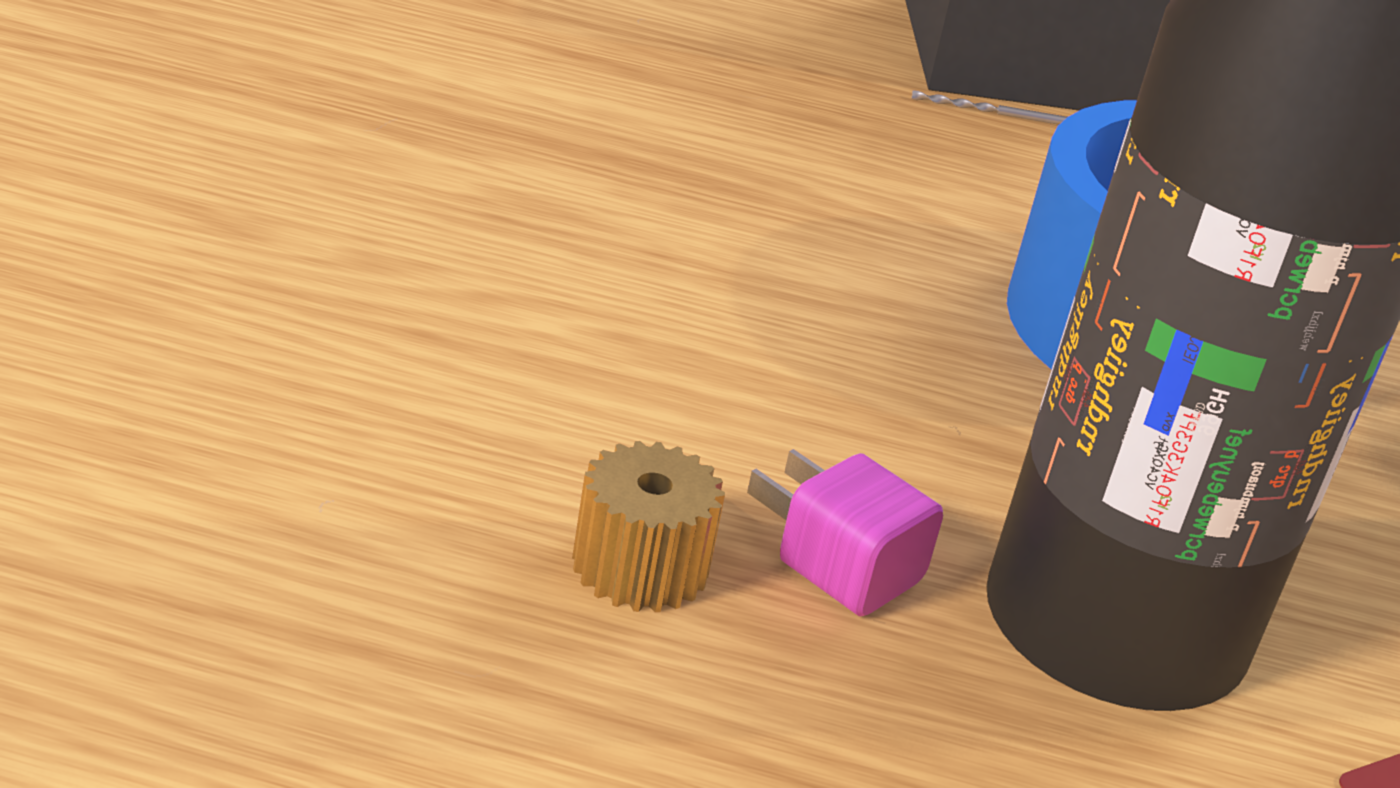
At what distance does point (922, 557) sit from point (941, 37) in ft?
0.857

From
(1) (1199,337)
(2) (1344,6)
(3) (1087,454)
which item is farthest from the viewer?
(3) (1087,454)

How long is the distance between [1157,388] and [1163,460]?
0.050 ft

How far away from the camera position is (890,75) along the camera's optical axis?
0.643 metres

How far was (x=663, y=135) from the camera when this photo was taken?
22.90 inches

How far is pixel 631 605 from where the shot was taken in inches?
15.83

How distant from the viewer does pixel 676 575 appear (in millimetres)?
400

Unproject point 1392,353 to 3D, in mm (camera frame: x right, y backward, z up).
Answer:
(197, -541, 11)

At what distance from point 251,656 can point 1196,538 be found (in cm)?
18.7

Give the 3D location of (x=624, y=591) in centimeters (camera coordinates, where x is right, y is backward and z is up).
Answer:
(-1.6, -40.1, -4.2)

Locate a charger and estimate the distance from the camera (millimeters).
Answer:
(852, 528), 402 millimeters

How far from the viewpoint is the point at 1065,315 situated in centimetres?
49.7

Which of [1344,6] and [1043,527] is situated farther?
[1043,527]

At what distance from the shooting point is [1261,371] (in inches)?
13.85

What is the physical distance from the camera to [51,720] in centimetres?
35.2

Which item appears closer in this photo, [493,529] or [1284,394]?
[1284,394]

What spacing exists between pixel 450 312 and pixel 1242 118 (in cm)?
22.2

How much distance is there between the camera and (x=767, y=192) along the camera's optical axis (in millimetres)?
562
